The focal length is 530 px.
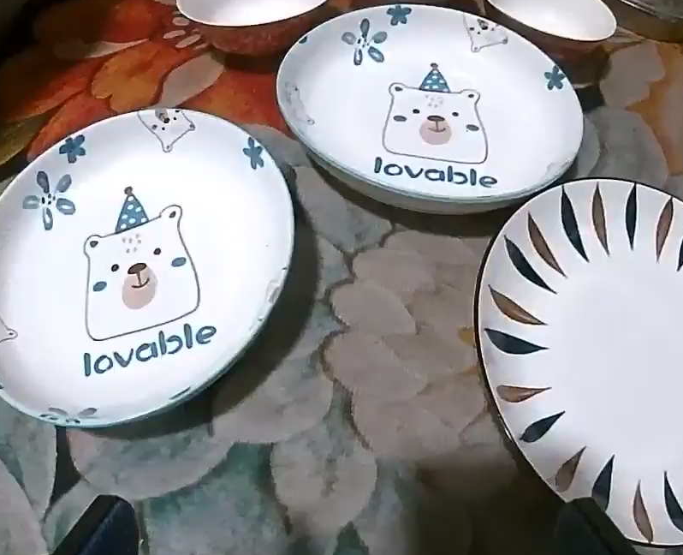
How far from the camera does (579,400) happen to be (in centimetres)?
23.6

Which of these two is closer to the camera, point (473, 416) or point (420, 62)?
point (473, 416)

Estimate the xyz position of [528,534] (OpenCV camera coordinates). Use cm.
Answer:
(8.6, 11.5, 20.7)

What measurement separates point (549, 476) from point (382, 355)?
0.098m

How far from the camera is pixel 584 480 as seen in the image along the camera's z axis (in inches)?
8.28

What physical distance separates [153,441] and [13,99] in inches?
12.85

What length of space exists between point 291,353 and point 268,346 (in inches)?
0.47

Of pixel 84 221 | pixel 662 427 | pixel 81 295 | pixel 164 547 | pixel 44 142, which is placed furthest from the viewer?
pixel 44 142

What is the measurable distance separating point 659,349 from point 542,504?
112 millimetres

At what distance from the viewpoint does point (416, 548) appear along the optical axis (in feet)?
0.674

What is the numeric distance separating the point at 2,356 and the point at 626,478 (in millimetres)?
318

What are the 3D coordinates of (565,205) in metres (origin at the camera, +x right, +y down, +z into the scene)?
(0.123, -0.042, 0.272)

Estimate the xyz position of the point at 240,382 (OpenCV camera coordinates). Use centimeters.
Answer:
(-4.8, 4.9, 24.4)

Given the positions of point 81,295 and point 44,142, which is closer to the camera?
point 81,295

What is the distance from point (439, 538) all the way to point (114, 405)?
16.1 centimetres

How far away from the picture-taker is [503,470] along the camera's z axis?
8.76 inches

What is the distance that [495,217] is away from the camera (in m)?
0.296

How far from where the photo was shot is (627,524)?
19.0cm

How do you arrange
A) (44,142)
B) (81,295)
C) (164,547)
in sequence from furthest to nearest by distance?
(44,142) → (81,295) → (164,547)

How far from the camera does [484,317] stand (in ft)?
0.765

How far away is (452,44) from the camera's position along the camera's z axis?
13.91 inches

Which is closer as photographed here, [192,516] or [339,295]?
[192,516]

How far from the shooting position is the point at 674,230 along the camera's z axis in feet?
0.894
